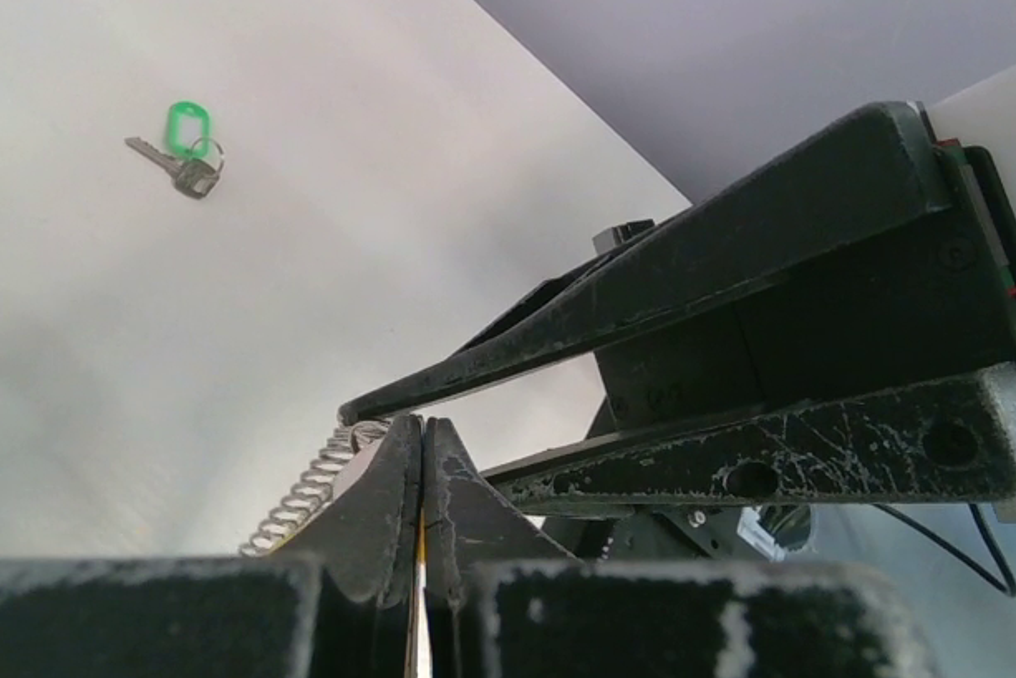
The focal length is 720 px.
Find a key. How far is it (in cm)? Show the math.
Pixel: (191, 173)
Endpoints: (136, 151), (212, 186)
Size in the image = √((212 − 136)² + (186 − 151)²) = 84 px
True size ≈ 4.4 cm
Distance = focal length × true size ÷ size in the image = 720 × 4.4 ÷ 84 = 37.7 cm
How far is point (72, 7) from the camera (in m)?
0.425
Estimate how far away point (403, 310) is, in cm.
43.6
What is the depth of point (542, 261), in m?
0.526
